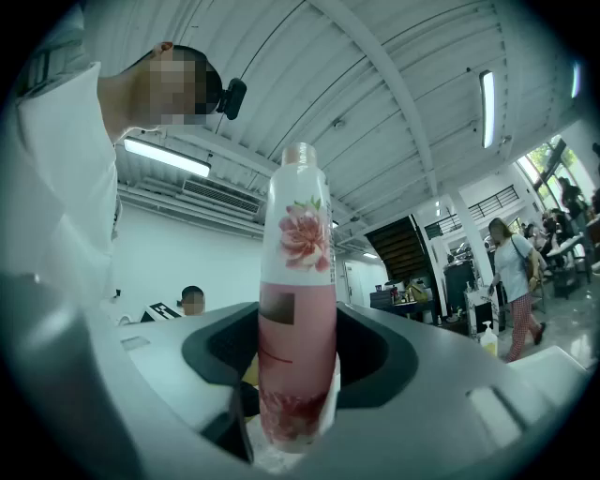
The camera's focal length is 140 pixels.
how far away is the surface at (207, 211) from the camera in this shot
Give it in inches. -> 82.8 in
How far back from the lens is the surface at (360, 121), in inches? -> 50.9 in
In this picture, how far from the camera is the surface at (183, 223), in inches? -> 85.1 in
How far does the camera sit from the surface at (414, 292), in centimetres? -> 219.3 cm
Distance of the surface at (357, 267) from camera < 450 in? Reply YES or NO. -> YES
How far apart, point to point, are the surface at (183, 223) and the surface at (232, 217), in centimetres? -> 96.4 cm
